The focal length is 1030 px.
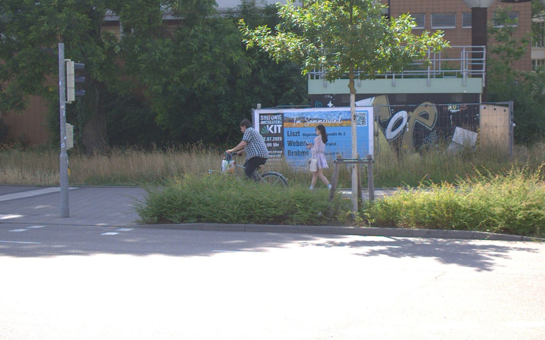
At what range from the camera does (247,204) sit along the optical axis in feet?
60.4

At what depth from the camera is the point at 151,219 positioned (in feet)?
64.1

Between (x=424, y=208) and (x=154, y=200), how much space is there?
8.09 metres

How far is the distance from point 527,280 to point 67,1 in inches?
768

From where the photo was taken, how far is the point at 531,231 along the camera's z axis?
651 inches

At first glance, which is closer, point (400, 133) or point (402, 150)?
point (402, 150)

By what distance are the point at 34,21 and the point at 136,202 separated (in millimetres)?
8291

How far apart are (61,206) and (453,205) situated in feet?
30.8

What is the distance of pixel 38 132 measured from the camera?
4503 cm

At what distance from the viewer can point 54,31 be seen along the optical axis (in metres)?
28.1

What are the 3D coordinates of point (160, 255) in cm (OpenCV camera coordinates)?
(-155, 118, 1422)

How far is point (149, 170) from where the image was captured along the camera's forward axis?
2823 centimetres

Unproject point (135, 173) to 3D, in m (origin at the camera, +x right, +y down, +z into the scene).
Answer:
(-3.70, 0.10, 27.91)

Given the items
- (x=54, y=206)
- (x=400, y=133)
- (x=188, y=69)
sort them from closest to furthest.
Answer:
(x=54, y=206) < (x=400, y=133) < (x=188, y=69)

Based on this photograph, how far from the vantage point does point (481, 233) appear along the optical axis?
54.2 feet

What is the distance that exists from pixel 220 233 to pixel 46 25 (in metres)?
12.9

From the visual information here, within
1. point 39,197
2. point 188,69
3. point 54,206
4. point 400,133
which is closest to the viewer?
point 54,206

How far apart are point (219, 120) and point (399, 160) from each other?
11.5 metres

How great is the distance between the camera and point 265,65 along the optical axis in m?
36.2

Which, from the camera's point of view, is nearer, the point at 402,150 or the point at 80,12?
the point at 402,150

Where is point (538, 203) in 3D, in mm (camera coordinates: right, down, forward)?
(4234, 526, 16422)

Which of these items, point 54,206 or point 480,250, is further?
point 54,206

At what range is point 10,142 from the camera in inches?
1776
